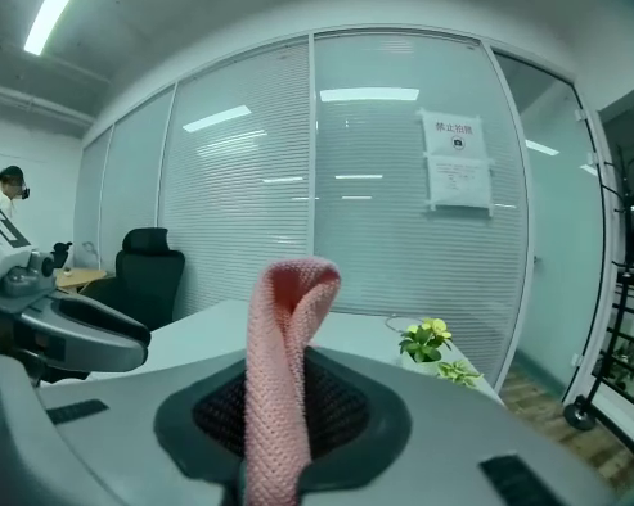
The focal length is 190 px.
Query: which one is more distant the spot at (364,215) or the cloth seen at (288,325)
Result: spot at (364,215)
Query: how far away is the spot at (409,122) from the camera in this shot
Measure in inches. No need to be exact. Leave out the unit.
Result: 31
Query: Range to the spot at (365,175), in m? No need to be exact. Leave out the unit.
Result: 0.83
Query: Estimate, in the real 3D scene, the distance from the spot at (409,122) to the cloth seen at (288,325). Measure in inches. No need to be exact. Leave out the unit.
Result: 41
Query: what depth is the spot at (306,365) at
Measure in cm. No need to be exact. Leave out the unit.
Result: 8
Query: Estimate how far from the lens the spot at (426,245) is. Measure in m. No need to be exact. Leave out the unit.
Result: 0.81
